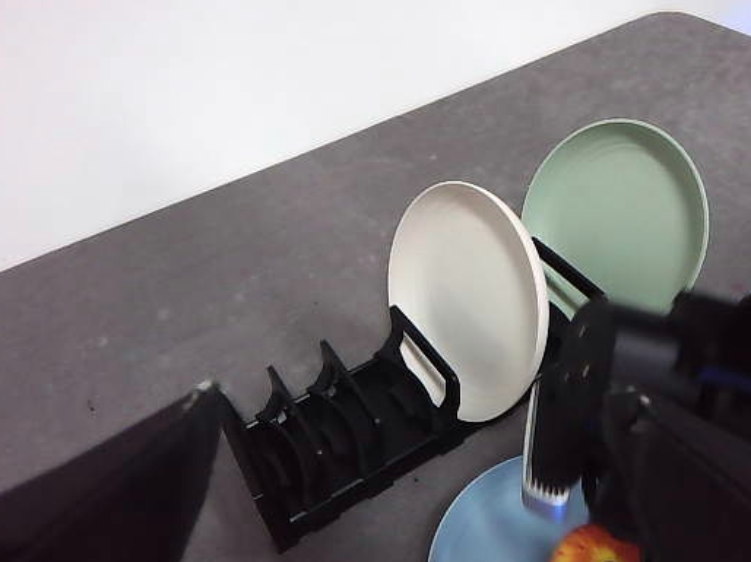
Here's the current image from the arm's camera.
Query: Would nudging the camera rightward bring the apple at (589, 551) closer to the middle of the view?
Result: yes
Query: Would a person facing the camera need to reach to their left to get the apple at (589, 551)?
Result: yes
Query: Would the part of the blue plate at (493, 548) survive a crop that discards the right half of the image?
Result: no
